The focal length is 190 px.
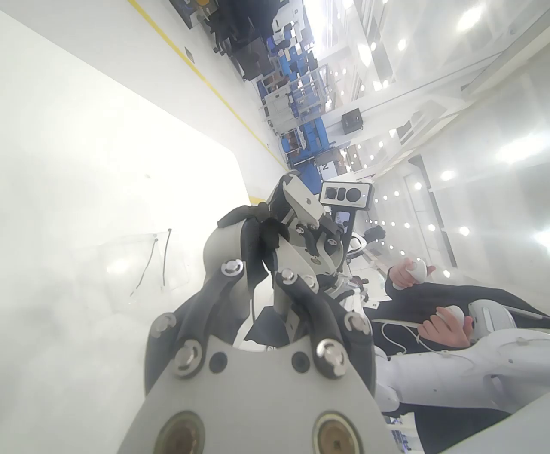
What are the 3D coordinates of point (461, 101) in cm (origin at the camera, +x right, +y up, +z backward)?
(469.9, 295.7, -456.1)

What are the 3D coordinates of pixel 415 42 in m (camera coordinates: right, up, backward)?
(3.734, 4.506, -4.725)

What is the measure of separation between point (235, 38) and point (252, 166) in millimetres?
2064

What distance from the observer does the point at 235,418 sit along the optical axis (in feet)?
0.16

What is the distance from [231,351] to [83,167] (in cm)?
33.7

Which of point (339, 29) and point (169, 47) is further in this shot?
point (339, 29)

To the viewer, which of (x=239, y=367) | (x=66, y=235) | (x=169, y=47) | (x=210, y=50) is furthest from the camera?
(x=210, y=50)

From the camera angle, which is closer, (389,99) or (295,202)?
(295,202)

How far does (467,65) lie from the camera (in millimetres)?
4363

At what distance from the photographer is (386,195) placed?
612.1cm

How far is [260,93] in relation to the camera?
524.0cm

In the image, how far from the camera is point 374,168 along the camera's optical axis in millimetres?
6113

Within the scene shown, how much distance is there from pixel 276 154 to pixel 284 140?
97.3 cm

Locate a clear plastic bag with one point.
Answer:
[107,266]

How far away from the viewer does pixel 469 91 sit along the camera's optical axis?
14.356 ft

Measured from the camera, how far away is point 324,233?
205 millimetres

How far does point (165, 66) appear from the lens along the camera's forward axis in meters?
1.66

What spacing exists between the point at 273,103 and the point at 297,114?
690mm
